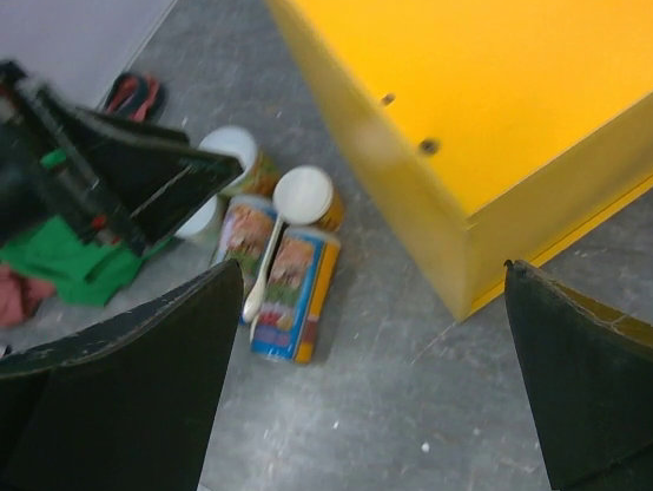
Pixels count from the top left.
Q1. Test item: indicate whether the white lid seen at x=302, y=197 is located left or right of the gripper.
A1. Left, judging by the image.

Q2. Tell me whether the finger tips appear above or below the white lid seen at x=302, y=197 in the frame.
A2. In the frame, the finger tips are below the white lid seen at x=302, y=197.

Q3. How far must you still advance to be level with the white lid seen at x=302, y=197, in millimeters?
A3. The white lid seen at x=302, y=197: 261 mm.

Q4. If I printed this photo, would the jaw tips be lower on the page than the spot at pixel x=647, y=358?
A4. No.

